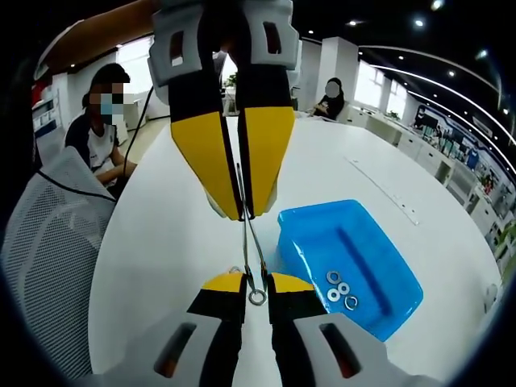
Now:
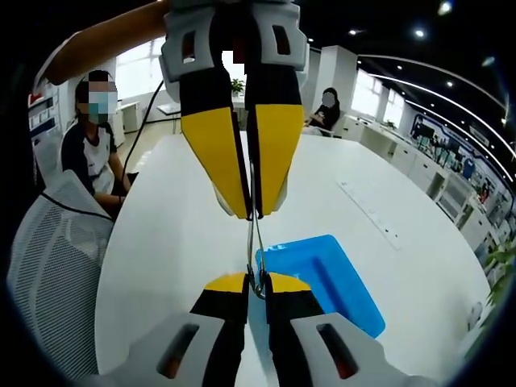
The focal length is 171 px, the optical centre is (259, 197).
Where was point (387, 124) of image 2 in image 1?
[390, 115]
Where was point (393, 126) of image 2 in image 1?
[397, 116]
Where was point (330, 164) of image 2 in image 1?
[340, 144]
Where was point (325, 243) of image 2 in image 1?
[349, 208]
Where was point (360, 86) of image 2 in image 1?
[362, 77]
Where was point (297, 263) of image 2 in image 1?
[319, 233]
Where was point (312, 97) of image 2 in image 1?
[314, 89]
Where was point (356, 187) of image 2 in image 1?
[368, 165]
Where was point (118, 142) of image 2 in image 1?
[121, 140]
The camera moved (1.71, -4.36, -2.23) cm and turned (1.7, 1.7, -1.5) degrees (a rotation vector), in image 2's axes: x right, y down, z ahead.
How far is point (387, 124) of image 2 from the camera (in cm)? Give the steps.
In image 1: (390, 115)
Lens distortion: too large to triangulate
Depth by eye ≈ 402.0 cm
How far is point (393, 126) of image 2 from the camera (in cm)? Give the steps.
In image 1: (397, 116)
Lens distortion: too large to triangulate
Depth by eye ≈ 396.0 cm
